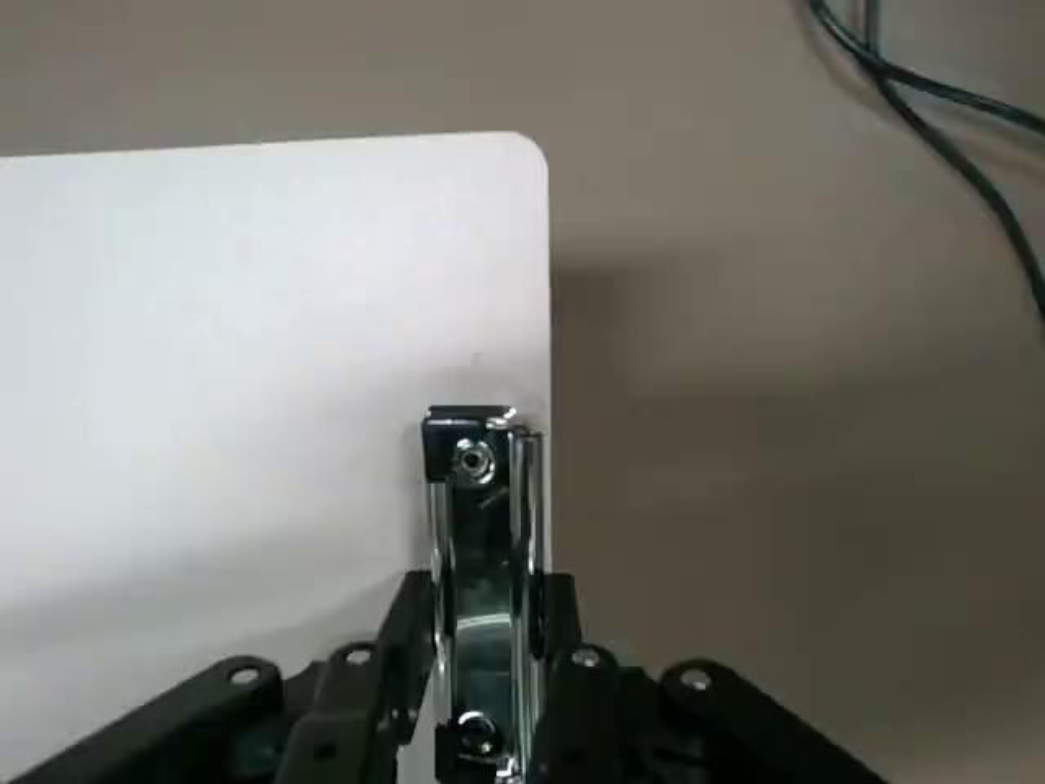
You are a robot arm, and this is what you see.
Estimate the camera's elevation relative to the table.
approximately 0.148m
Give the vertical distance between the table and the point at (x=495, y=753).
approximately 0.015m
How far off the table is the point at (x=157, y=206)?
approximately 0.000m
